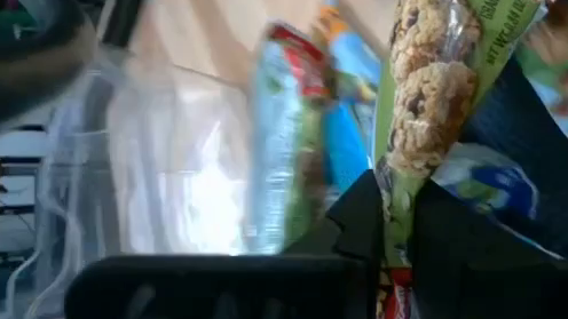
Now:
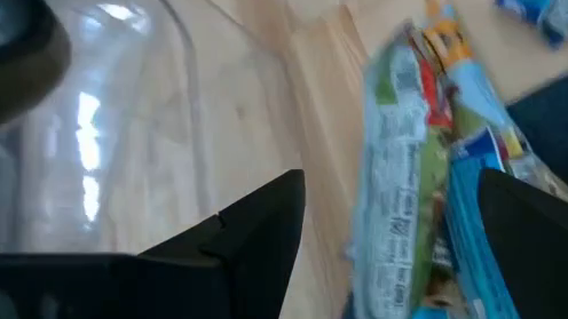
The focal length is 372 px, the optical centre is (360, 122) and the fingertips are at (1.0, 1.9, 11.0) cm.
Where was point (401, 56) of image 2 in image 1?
[271, 49]
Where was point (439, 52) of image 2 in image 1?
[321, 35]
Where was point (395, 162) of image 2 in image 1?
[279, 134]
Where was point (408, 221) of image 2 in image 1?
[286, 177]
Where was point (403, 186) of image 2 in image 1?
[283, 151]
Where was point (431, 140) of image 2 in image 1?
[304, 107]
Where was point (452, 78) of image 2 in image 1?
[332, 50]
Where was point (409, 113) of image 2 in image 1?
[287, 93]
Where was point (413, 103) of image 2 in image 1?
[288, 84]
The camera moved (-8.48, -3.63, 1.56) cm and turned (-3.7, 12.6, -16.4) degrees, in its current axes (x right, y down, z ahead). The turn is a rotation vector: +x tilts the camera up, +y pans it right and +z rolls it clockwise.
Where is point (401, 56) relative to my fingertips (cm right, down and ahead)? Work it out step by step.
In image 1: (271, 49)
Lens distortion: small
Without the rotation = (271, 49) rotated by (3.7, -12.6, 16.4) degrees = (208, -19)
Disparity in x = 208 - 401 = -193 px
Pixels from centre = 208 - 360 = -152 px
Depth = (focal length × move right - pixels from centre × move ahead) / disparity = (372 × (-8.48) - (-152) × 1.56) / (-193) = (-3154.56 - (-237.12)) / (-193) = -2917.44 / (-193) = 15.1 cm
Right of the camera = (x - centre x) × depth / focal length = (401 - 360) × 15.1 / 372 = 1.7 cm
Down from the camera = (y - centre y) × depth / focal length = (56 - 122) × 15.1 / 372 = -2.7 cm
From the fingertips = (right, down, depth) - fingertips = (1.7, -2.7, 15.1) - (1.0, 1.9, 11.0) = (0.7, -4.6, 4.1) cm
Between the fingers? no
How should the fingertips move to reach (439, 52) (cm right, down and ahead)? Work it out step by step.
In image 1: (321, 35)
Lens distortion: small
Without the rotation = (321, 35) rotated by (3.7, -12.6, 16.4) degrees = (267, -15)
Disparity in x = 267 - 439 = -172 px
Pixels from centre = 267 - 360 = -93 px
Depth = (focal length × move right - pixels from centre × move ahead) / disparity = (372 × (-8.48) - (-93) × 1.56) / (-172) = (-3154.56 - (-145.08)) / (-172) = -3009.48 / (-172) = 17.5 cm
Right of the camera = (x - centre x) × depth / focal length = (439 - 360) × 17.5 / 372 = 3.7 cm
Down from the camera = (y - centre y) × depth / focal length = (52 - 122) × 17.5 / 372 = -3.3 cm
From the fingertips = (right, down, depth) - fingertips = (3.7, -3.3, 17.5) - (1.0, 1.9, 11.0) = (2.7, -5.2, 6.5) cm
Between the fingers? no
